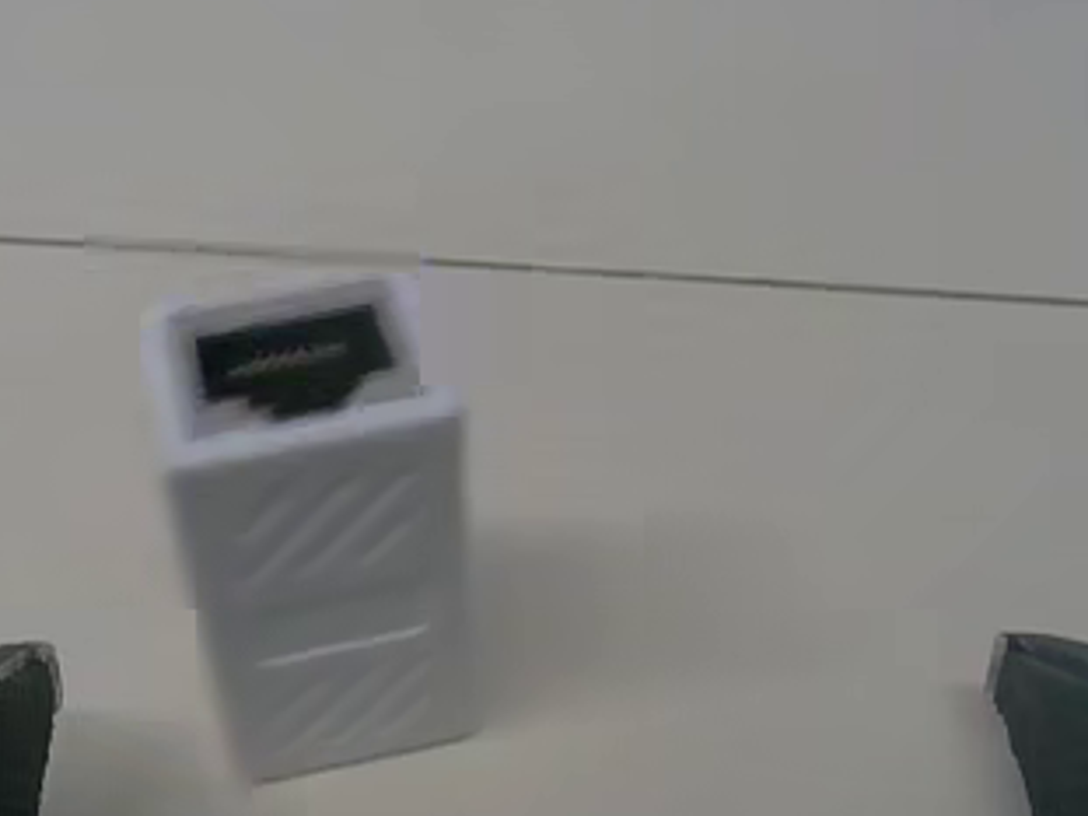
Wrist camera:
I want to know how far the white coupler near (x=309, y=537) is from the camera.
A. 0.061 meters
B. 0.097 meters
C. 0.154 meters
B. 0.097 meters

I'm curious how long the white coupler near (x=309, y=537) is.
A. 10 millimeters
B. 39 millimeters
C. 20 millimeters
B. 39 millimeters

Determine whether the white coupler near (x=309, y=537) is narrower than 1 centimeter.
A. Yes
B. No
B. No

